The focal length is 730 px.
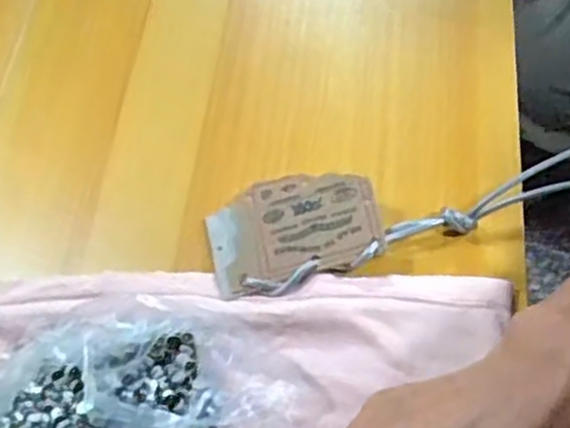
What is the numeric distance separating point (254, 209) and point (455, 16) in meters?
0.177

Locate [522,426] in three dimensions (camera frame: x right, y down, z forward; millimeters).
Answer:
(83, 74, 238)

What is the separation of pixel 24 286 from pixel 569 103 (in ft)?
1.442

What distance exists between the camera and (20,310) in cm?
38.6

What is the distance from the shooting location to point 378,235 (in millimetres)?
359

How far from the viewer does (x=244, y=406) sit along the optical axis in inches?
13.16

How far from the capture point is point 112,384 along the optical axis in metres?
0.342

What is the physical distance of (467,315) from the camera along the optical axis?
0.338m

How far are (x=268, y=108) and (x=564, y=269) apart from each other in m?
0.613

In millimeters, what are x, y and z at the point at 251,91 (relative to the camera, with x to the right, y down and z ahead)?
(-15, -71, 448)

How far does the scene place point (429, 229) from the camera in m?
0.367

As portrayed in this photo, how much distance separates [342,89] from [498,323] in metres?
0.174

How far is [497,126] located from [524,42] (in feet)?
0.641

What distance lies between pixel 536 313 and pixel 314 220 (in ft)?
0.449

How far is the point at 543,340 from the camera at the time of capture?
0.255m

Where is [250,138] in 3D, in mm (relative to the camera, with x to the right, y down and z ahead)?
(-15, -43, 440)

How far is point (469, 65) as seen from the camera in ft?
1.408

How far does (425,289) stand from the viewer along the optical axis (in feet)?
1.149
